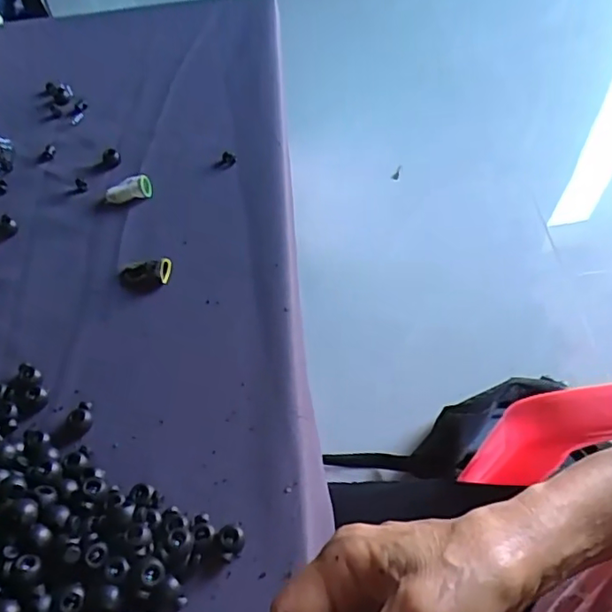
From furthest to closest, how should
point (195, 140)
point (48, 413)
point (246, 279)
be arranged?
point (195, 140)
point (246, 279)
point (48, 413)

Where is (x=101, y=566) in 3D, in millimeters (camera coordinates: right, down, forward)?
(-109, 138, 300)

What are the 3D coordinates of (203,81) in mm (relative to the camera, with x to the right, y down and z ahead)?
(-97, -213, 537)

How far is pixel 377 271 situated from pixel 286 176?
1.514 m

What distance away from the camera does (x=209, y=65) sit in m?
0.541

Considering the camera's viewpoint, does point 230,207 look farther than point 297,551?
Yes

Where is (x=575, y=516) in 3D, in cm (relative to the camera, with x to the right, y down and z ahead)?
(11.8, 9.2, 24.8)

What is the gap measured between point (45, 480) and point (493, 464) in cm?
32.5

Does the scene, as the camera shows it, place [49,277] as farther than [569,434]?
Yes

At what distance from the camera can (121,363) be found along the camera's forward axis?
392mm

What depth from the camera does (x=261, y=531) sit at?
32.4 cm

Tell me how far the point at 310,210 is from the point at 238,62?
4.054ft

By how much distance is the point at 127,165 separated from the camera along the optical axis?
0.493m

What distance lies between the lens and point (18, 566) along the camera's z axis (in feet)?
0.969

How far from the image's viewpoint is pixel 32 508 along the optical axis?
0.997ft

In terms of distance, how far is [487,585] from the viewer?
0.217m

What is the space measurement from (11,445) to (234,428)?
0.139 m

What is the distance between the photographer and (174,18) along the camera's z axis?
0.570 m

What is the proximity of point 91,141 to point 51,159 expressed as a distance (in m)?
0.038

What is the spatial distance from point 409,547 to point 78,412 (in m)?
0.229

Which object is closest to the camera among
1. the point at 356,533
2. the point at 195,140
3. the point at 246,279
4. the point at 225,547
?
the point at 356,533

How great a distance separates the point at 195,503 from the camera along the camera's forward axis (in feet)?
1.090

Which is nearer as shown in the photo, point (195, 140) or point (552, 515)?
point (552, 515)
